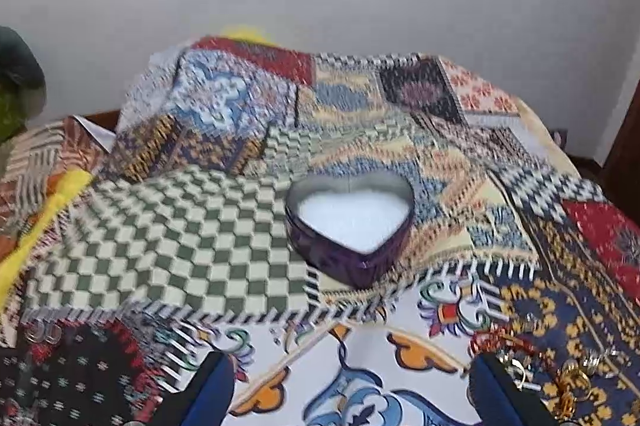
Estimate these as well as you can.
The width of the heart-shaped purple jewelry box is 89 mm.
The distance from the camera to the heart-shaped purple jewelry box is 242 mm.
